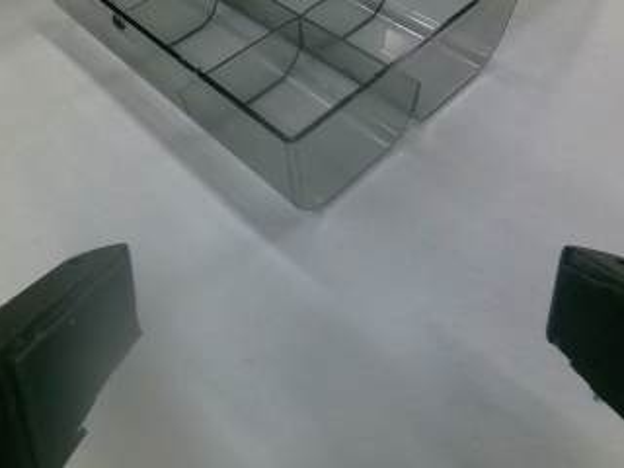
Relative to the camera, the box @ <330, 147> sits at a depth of 133 millimetres.
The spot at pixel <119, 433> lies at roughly 122 millimetres from the camera.
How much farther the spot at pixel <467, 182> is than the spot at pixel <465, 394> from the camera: 36 millimetres.
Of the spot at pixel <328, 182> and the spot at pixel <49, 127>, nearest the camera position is the spot at pixel <328, 182>.
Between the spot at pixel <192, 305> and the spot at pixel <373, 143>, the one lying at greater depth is the spot at pixel <373, 143>.
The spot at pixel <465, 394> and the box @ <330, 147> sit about 84 millimetres from each other.
